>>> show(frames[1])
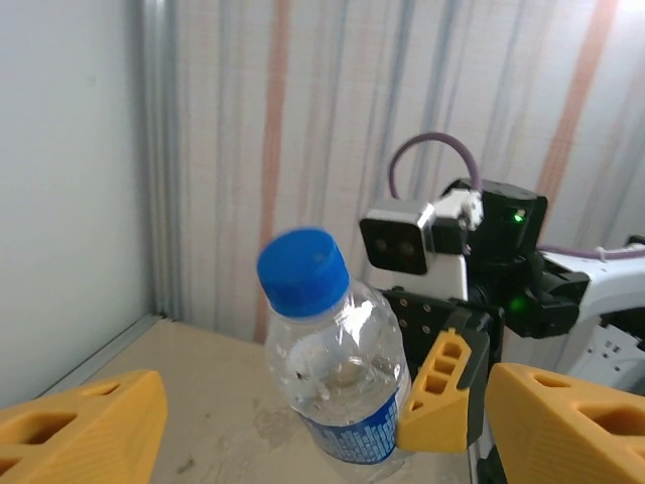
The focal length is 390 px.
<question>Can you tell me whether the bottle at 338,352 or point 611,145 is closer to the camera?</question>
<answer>the bottle at 338,352</answer>
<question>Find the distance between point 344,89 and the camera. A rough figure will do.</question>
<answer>73 centimetres</answer>
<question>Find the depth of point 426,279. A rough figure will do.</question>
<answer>26 centimetres</answer>
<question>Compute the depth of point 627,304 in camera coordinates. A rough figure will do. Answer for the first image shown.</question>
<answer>41 centimetres</answer>
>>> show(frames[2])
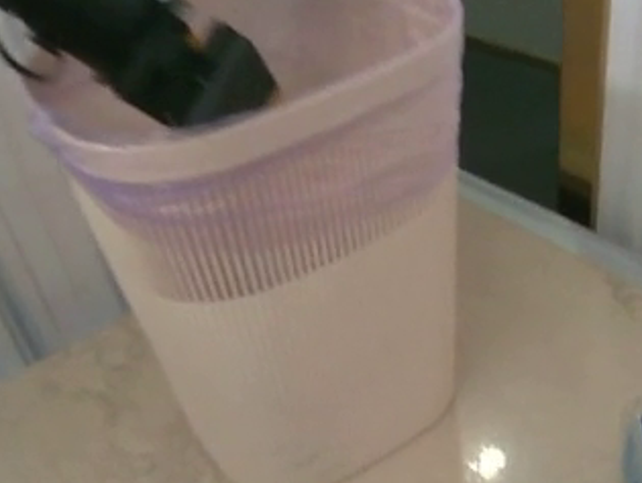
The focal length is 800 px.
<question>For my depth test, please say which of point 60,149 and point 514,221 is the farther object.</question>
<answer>point 514,221</answer>
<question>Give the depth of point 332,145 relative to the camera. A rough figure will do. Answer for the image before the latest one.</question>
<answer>77 centimetres</answer>
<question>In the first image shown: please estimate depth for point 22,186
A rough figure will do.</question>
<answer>64 centimetres</answer>
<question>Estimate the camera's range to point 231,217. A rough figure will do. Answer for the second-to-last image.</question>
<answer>88 centimetres</answer>
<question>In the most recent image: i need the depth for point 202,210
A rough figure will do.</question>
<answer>42 centimetres</answer>
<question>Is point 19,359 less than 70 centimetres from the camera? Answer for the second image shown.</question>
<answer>no</answer>
